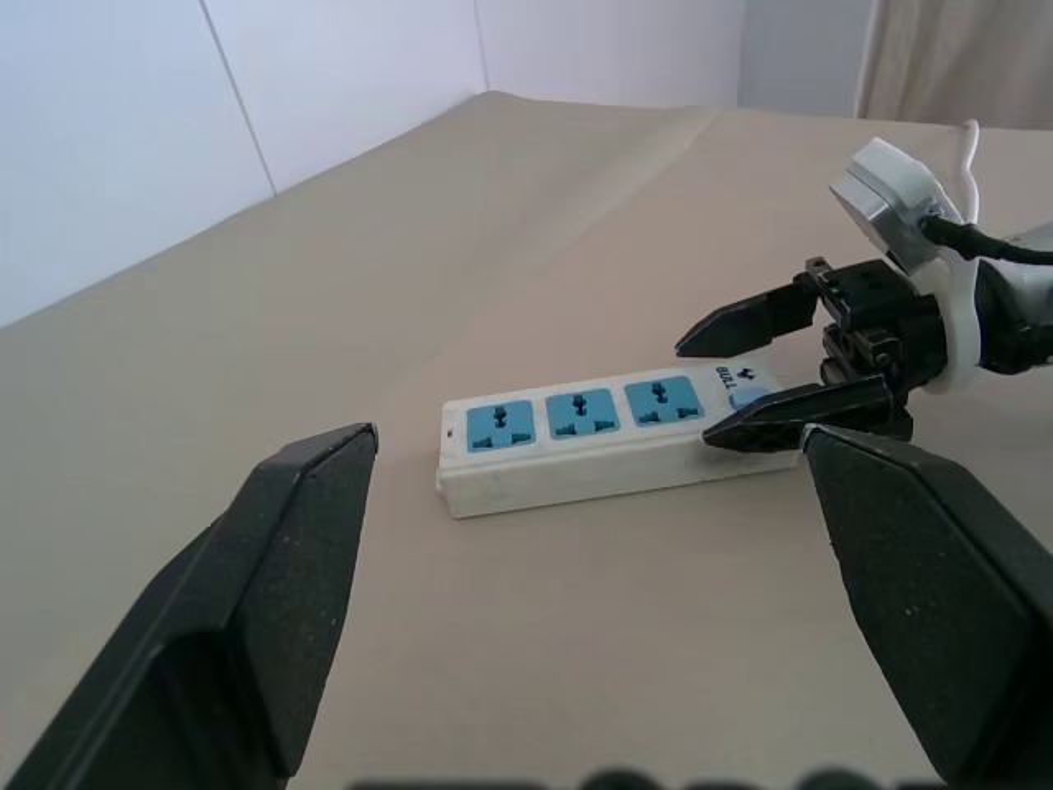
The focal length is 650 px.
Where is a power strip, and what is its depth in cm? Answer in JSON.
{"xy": [619, 435], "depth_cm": 31.4}
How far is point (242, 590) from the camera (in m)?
0.06
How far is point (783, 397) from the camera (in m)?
0.29
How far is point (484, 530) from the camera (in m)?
0.32
